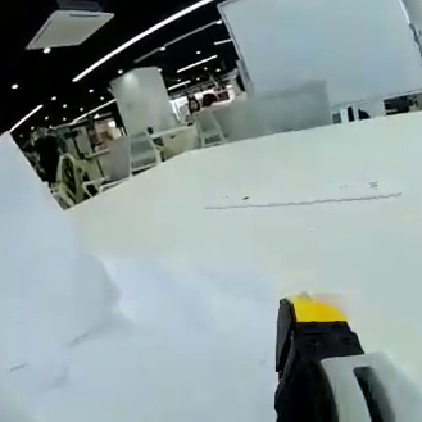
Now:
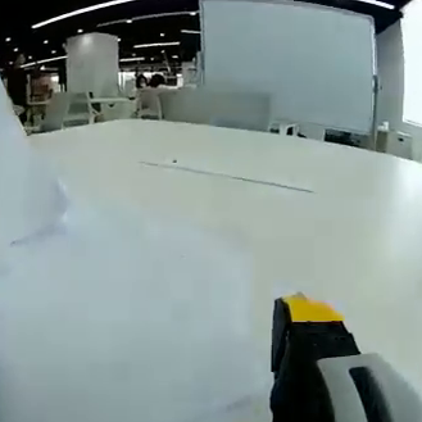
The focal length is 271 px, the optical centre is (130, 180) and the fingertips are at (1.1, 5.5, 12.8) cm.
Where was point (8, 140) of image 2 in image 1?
[48, 227]
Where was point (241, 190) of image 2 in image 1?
[320, 218]
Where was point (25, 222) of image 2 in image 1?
[81, 318]
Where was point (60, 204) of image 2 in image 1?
[111, 292]
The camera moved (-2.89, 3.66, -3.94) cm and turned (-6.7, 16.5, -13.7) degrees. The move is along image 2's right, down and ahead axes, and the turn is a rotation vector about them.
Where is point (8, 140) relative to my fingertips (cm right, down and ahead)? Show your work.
In image 1: (48, 227)
Lens distortion: too large to triangulate
Estimated depth: about 28.2 cm
Right of the camera: about -13.8 cm
Down from the camera: about -4.6 cm
From the fingertips = (right, down, depth) - fingertips = (-13.8, -4.6, 28.2) - (1.1, 5.5, 12.8) = (-14.9, -10.1, 15.4) cm
Would the fingertips close on that exact spot? no
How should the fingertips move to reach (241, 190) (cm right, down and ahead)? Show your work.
In image 1: (320, 218)
Lens distortion: too large to triangulate
Estimated depth: about 34.4 cm
Right of the camera: about 15.1 cm
Down from the camera: about 1.3 cm
From the fingertips = (right, down, depth) - fingertips = (15.1, 1.3, 34.4) - (1.1, 5.5, 12.8) = (14.0, -4.2, 21.6) cm
Would the fingertips close on that exact spot? no
